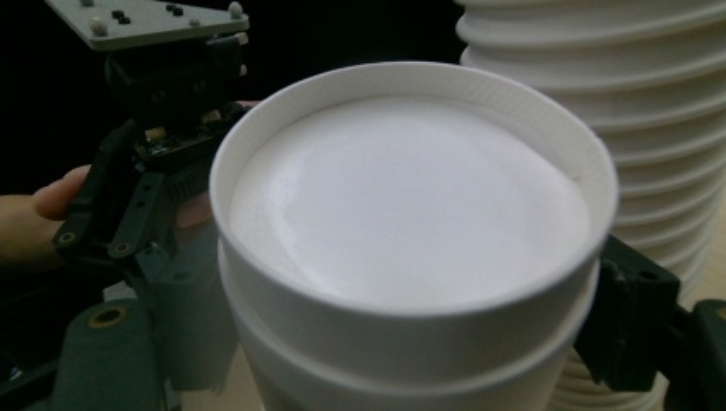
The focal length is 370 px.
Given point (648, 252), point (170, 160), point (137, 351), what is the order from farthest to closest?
1. point (170, 160)
2. point (648, 252)
3. point (137, 351)

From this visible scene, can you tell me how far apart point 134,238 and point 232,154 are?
3.66 inches

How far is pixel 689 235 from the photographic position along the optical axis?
12.9 cm

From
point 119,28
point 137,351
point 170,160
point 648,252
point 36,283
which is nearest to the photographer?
point 137,351

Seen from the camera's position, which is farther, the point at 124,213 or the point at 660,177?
the point at 124,213

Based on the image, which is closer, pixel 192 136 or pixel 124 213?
pixel 124 213

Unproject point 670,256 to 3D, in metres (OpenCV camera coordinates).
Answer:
(0.107, 0.017, 0.128)

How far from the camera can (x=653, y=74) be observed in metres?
0.098

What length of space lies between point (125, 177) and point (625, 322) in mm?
192

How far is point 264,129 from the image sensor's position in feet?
0.264

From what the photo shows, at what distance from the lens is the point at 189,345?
65 mm

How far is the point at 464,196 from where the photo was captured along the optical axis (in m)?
0.070

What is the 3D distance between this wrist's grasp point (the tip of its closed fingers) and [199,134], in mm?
124

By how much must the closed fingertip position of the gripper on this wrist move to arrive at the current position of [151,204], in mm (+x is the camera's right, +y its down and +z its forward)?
(-96, -9, 41)

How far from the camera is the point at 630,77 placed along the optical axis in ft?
0.325

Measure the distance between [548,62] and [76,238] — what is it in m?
0.171

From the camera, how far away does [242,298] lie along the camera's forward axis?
61 millimetres

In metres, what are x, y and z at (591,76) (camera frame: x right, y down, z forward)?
(0.064, -0.036, 0.102)

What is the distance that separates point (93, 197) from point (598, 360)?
17.9 cm

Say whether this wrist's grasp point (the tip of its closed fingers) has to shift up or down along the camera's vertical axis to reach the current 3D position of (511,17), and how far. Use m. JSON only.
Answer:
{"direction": "up", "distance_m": 0.064}

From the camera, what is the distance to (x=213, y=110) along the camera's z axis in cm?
18.9

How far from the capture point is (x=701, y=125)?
0.352ft

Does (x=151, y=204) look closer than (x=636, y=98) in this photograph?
No

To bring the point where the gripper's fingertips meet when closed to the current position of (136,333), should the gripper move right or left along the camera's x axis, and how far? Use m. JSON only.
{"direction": "left", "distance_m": 0.043}

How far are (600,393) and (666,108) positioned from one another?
13.7cm

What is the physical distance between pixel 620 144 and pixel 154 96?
181mm

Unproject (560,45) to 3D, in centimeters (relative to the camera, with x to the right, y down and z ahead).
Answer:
(5.5, -4.4, 10.1)
